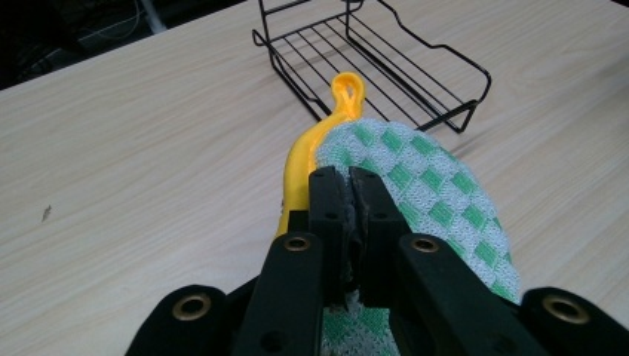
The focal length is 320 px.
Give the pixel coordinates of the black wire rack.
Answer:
[371,60]

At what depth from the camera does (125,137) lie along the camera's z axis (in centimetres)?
33.4

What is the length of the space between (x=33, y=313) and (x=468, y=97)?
0.427 m

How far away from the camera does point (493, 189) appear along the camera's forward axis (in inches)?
10.80

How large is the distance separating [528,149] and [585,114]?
79 millimetres

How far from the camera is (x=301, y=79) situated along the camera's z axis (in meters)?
0.361

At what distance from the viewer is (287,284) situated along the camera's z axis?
0.198 feet

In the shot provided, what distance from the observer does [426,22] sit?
41.5 cm

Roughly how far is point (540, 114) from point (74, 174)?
1.511 feet

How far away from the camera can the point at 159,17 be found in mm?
1614

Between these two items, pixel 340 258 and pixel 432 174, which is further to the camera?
pixel 432 174

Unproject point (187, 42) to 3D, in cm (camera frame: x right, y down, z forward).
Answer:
(-16.9, -18.1, 42.6)

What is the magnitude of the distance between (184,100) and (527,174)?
35.2cm

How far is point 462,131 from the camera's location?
308 mm

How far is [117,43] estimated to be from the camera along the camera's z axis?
159.2 centimetres

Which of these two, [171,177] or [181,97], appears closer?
[171,177]

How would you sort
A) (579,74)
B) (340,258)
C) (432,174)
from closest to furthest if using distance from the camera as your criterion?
(340,258) < (432,174) < (579,74)

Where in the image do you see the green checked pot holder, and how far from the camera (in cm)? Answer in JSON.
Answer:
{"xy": [430, 184], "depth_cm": 14.6}

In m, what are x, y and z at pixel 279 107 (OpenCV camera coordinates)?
(-0.037, -0.076, 0.345)
